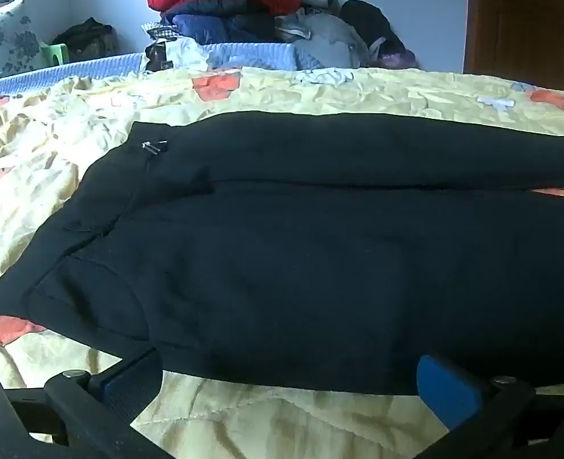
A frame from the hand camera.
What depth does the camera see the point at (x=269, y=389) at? Around 18 centimeters.
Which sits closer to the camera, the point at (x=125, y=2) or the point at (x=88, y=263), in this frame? Looks like the point at (x=88, y=263).
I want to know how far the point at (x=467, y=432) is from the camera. 7 centimeters.
